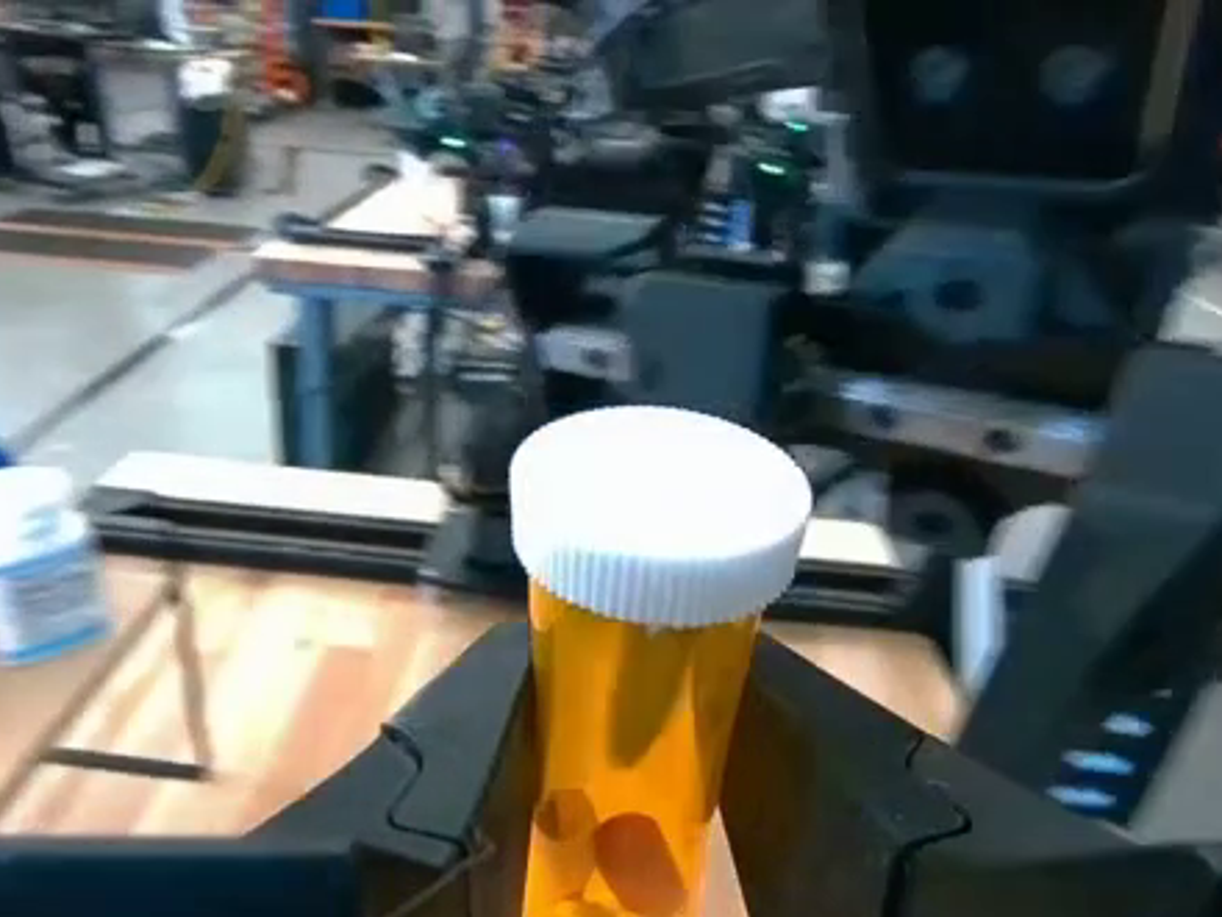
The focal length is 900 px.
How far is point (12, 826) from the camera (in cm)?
51.9
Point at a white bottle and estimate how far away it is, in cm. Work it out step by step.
Location: (23, 543)
Edge pixels: (0, 471), (60, 653)
Size in pixels = √((60 − 0)² + (653 − 471)²) = 192 px
Real size ≈ 9.0 cm
Depth = focal length × real size ÷ size in pixels = 900 × 9.0 ÷ 192 = 42.2 cm
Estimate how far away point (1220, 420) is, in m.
0.140
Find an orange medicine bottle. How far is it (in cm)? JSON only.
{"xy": [656, 496], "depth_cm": 8.4}
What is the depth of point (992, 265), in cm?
15.0
